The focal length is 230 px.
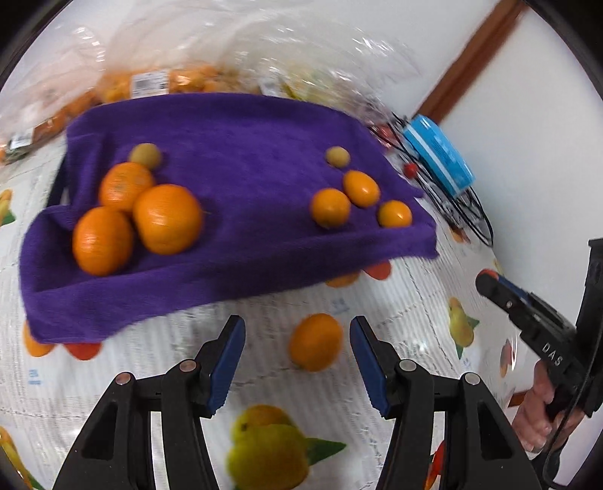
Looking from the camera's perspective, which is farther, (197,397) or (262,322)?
(262,322)

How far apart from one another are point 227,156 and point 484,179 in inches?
23.28

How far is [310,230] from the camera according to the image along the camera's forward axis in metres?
0.187

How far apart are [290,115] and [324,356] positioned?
10.40 inches

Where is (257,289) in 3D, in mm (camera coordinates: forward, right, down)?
(140, -24, 17)

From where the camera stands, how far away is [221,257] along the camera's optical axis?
0.114 meters

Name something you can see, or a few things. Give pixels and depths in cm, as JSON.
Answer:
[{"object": "small tan fruit", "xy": [144, 155], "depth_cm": 13.9}, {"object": "purple towel", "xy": [233, 150], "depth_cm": 20.1}, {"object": "loose orange", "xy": [316, 342], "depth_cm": 12.3}]

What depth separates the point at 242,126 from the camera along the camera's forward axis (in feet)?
0.734

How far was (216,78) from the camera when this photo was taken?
0.221 metres

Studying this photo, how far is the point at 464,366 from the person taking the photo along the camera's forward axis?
7.32 inches

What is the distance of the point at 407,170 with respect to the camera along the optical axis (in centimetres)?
31.4

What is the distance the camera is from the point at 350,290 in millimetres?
182

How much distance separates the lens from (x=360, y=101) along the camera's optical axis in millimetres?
247

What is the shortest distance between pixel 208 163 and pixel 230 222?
69 mm

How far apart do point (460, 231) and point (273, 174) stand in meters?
0.304

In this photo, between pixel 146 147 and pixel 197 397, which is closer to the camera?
pixel 197 397

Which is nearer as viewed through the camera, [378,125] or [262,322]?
[262,322]

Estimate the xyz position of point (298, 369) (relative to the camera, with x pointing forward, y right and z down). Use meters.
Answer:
(0.138, 0.001, 0.069)
